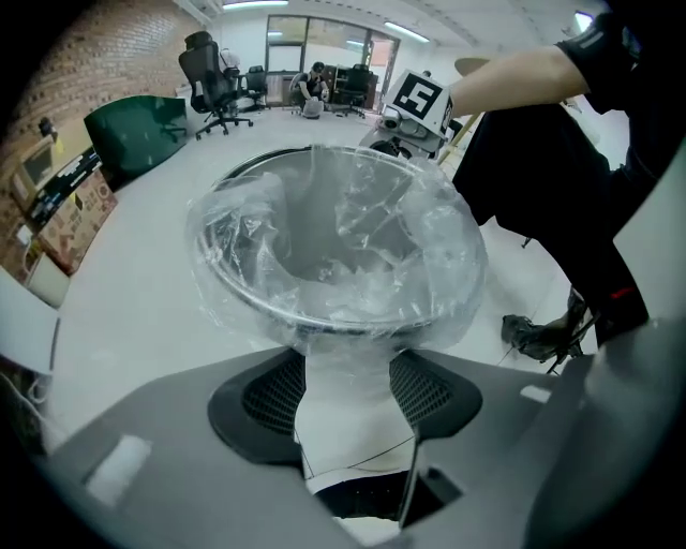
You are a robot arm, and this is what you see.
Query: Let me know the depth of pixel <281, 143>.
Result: 39.8 inches
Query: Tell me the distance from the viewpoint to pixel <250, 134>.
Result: 45.1 inches
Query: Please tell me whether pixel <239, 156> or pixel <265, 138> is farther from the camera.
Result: Pixel <265, 138>
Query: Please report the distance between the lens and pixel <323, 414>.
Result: 9.9 inches
